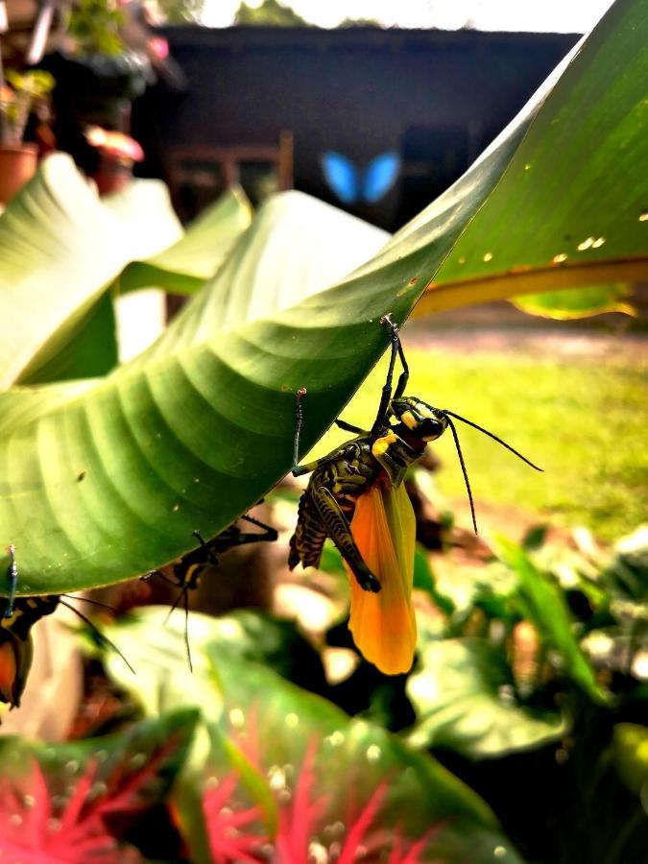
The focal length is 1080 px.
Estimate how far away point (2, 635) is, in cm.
38.1
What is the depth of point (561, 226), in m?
0.466
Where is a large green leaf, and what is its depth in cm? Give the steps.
Pixel: (472, 702)
Edge pixels: (419, 667), (538, 746)
Size in the image = √((538 - 419)² + (746 - 667)²) = 143 px
Real size ≈ 9.9 cm
Distance from the camera = focal length · real size / size in the image = 1080 · 9.9 / 143 = 74.8 cm
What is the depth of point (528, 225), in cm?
46.6
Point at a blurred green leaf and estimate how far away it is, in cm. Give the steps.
Pixel: (550, 618)
Edge pixels: (500, 538), (598, 701)
Size in the image = √((598 - 500)² + (701 - 538)²) = 190 px
Real size ≈ 13.1 cm
Distance from the camera = focal length · real size / size in the image = 1080 · 13.1 / 190 = 74.5 cm
